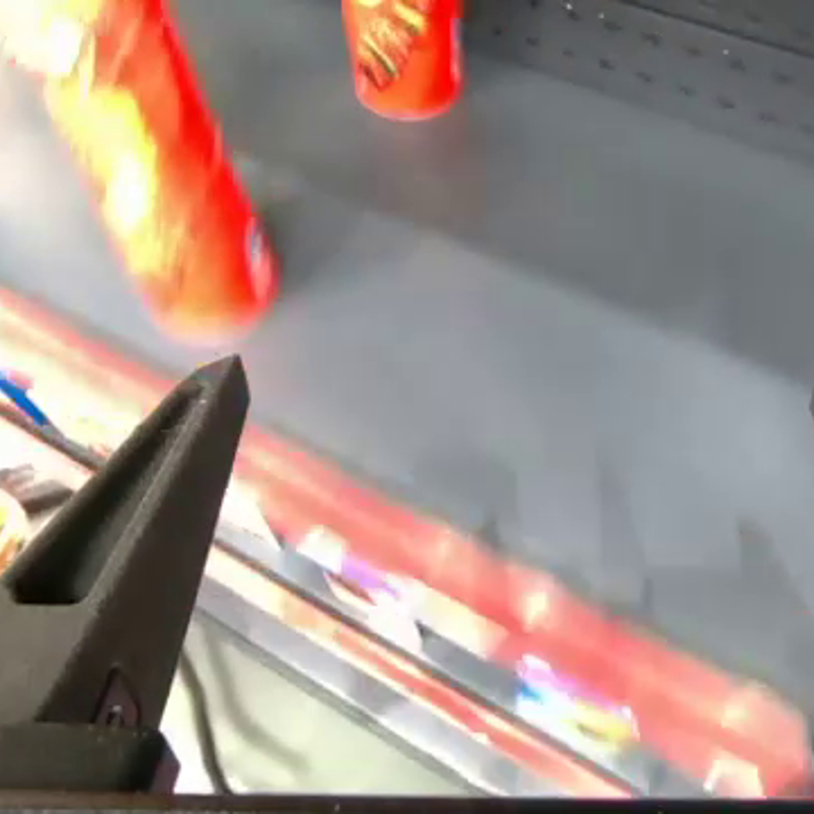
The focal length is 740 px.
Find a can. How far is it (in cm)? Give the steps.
Position in the image: (392, 89)
Edges: (351, 59), (460, 59)
Apparent size = 460 - 351 = 109 px
True size ≈ 6.5 cm
Distance = focal length * true size / apparent size = 740 * 6.5 / 109 = 44.1 cm
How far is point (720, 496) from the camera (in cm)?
33.6
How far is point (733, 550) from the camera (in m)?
0.321
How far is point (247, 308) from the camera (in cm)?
38.3
